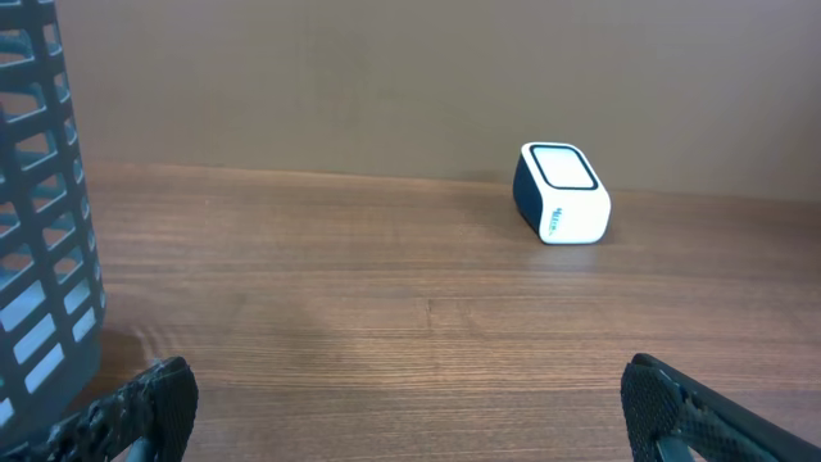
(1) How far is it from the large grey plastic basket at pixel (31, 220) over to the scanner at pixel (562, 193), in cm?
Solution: around 46.0 cm
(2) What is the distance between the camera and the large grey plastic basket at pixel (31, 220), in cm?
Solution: around 19.9 cm
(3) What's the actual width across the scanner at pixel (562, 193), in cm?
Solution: around 11.6 cm
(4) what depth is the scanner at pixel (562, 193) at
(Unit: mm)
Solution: around 484 mm
